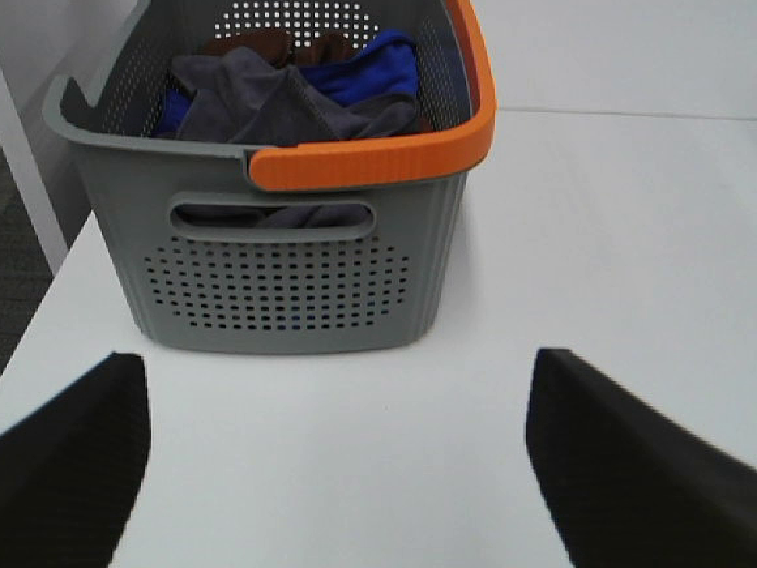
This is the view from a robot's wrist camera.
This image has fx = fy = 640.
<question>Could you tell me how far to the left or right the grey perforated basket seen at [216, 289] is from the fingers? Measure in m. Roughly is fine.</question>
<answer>0.08 metres to the left</answer>
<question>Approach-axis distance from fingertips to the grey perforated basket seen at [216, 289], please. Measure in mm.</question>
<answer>281 millimetres</answer>
